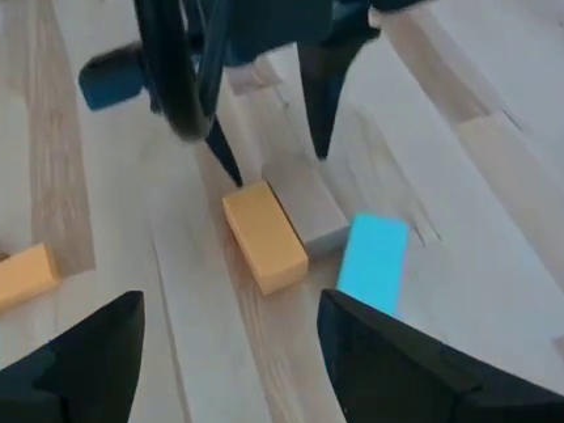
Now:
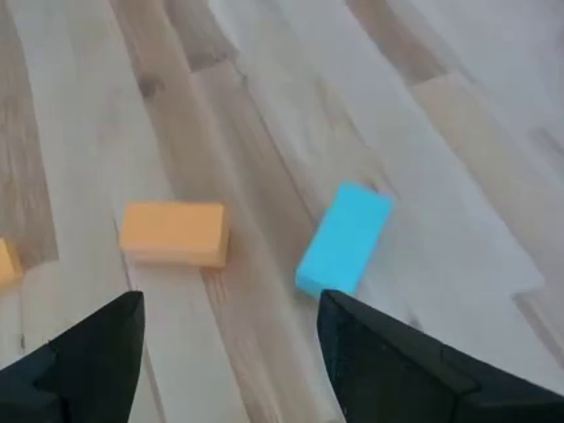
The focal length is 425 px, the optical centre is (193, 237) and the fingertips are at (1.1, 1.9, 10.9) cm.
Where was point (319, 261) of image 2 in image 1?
[350, 287]
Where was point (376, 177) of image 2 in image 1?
[417, 214]
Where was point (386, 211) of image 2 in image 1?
[406, 240]
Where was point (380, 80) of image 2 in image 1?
[421, 116]
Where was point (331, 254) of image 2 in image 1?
[361, 282]
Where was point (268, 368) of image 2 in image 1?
[301, 395]
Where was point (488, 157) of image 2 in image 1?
[530, 200]
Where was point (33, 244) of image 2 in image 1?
[71, 253]
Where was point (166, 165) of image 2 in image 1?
[205, 184]
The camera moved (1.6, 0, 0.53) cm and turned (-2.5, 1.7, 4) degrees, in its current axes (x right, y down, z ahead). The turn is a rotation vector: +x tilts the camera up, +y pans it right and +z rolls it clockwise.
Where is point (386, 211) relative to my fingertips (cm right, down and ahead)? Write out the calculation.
In image 1: (406, 240)
Lens distortion: small
With the camera's turn undone = (406, 240) rotated by (2.5, -1.7, -4) degrees = (390, 207)
Parallax in x = 390 - 386 = 4 px, too small to triangulate
Depth ~ 22.7 cm
Right of the camera = (x - centre x) * depth / focal length = (386 - 193) * 22.7 / 425 = 10.3 cm
Down from the camera = (y - centre y) * depth / focal length = (211 - 237) * 22.7 / 425 = -1.4 cm
Offset = (right, down, depth) - fingertips = (10.3, -1.4, 22.7) - (1.1, 1.9, 10.9) = (9.2, -3.3, 11.8) cm
Between the fingers? no
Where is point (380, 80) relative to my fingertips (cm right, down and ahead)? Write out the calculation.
In image 1: (421, 116)
Lens distortion: small
With the camera's turn undone = (421, 116) rotated by (2.5, -1.7, -4) degrees = (399, 82)
Parallax in x = 399 - 380 = 19 px
Pixels from centre = 399 - 193 = 206 px
Depth = (focal length * move right - pixels from centre * move ahead) / parallax = (425 * 1.6 - 206 * 0.53) / 19 = (680 - 109.18) / 19 = 570.82 / 19 = 30.0 cm
Right of the camera ~ 13.4 cm
Down from the camera ~ -11.3 cm
Offset = (right, down, depth) - fingertips = (13.4, -11.3, 30.0) - (1.1, 1.9, 10.9) = (12.3, -13.2, 19.1) cm
Between the fingers? no
